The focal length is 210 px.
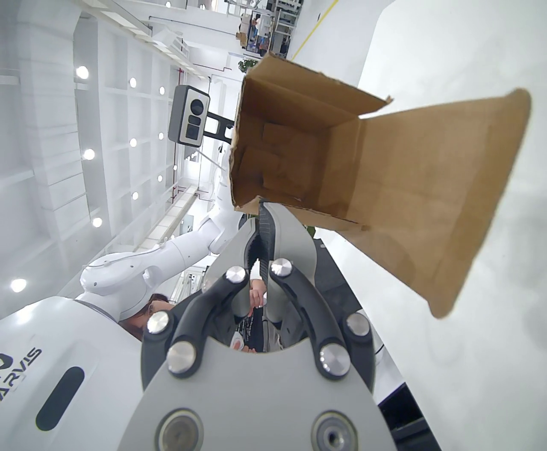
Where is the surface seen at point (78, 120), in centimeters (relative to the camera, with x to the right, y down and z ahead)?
(-387.5, -199.7, 392.5)

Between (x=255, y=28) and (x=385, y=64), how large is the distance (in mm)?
5443

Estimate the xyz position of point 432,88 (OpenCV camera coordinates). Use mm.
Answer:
(256, -199, 290)

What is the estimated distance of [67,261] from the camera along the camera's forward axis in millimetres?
3933

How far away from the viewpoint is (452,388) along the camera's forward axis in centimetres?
20.7

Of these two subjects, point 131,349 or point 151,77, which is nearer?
point 131,349

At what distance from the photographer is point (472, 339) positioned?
0.652 ft

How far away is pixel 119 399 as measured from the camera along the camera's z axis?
0.764 ft

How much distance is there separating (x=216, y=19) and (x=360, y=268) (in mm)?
6160

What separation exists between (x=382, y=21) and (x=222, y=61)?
6.839 m

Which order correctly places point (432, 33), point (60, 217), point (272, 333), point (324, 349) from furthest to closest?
1. point (60, 217)
2. point (272, 333)
3. point (432, 33)
4. point (324, 349)

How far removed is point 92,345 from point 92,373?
0.036 m

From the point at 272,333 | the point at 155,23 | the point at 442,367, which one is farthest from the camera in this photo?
the point at 155,23

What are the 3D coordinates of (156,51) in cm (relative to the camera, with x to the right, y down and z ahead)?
(-293.3, -441.4, 509.9)

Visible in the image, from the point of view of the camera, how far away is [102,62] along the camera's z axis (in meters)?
3.777

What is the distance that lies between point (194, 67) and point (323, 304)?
7642 mm

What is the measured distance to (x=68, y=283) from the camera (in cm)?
387.8

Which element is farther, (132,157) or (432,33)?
(132,157)

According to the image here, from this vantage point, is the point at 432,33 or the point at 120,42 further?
the point at 120,42

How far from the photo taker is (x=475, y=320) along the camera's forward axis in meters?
0.200

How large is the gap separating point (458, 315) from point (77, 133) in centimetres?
565.6

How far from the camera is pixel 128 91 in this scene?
456.1 centimetres

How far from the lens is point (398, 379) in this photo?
0.525m
